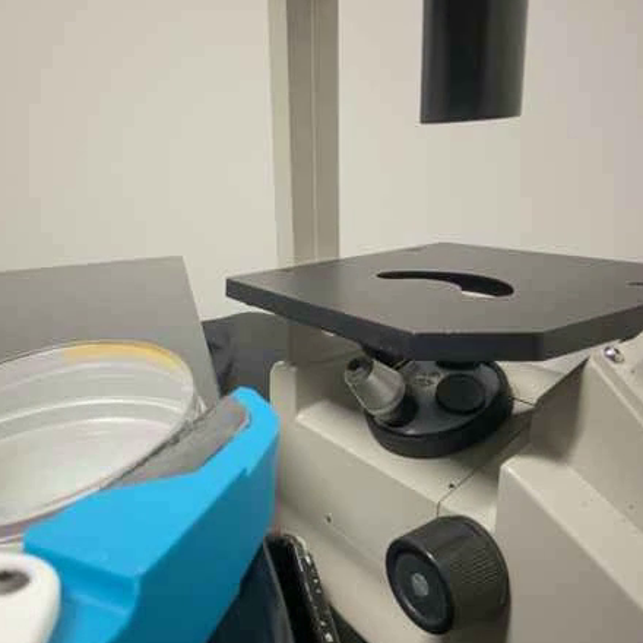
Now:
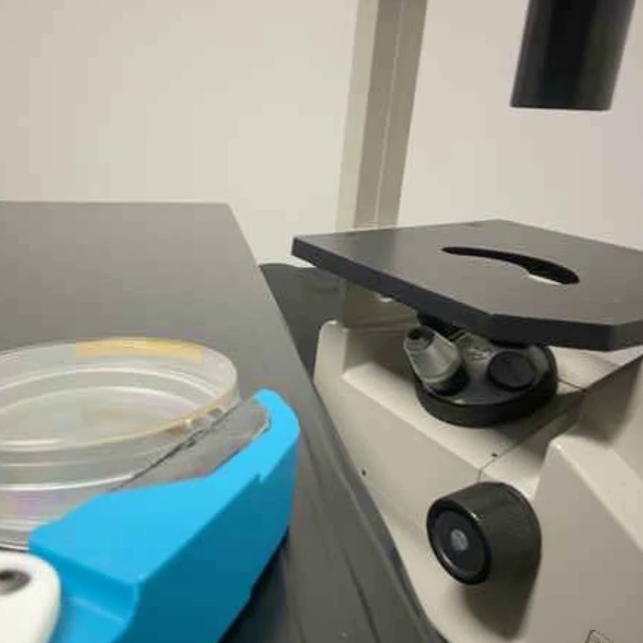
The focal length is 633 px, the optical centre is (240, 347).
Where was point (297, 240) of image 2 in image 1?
[229, 281]
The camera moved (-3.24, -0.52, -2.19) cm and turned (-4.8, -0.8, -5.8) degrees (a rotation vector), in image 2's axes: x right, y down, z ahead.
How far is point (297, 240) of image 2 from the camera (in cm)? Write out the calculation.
In image 1: (229, 281)
Lens distortion: small
Without the rotation = (229, 281) rotated by (4.8, 0.8, 5.8) degrees = (247, 227)
Parallax in x = 247 - 297 = -50 px
Pixels from centre = 247 - 240 = 7 px
Depth = (focal length · move right - pixels from centre · move ahead) / parallax = (633 · (-3.24) - 7 · (-2.19)) / (-50) = (-2050.92 - (-15.33)) / (-50) = -2035.59 / (-50) = 40.7 cm
